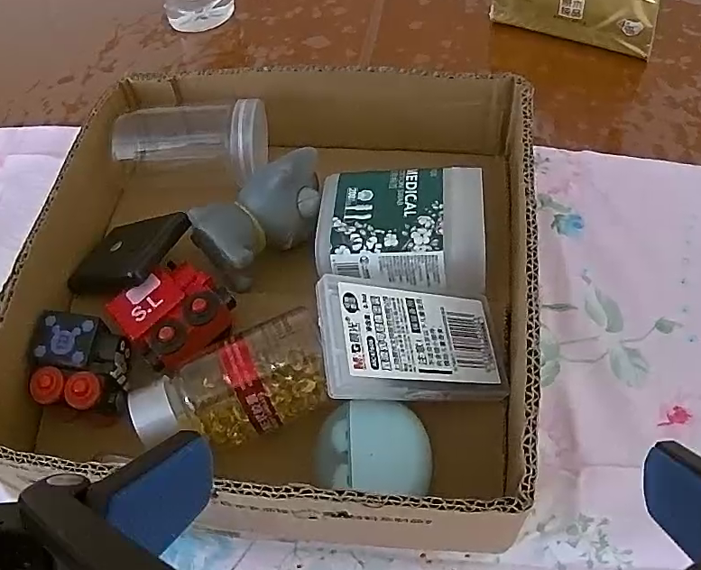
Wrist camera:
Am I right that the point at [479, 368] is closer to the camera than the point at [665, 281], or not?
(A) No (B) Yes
(B)
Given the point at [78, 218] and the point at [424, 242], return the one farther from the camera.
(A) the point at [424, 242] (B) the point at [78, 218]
(B)
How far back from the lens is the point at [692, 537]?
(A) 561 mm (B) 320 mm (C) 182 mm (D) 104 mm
(D)
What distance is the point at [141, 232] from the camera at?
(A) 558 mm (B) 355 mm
(B)
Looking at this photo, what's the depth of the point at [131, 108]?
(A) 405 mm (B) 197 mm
(A)
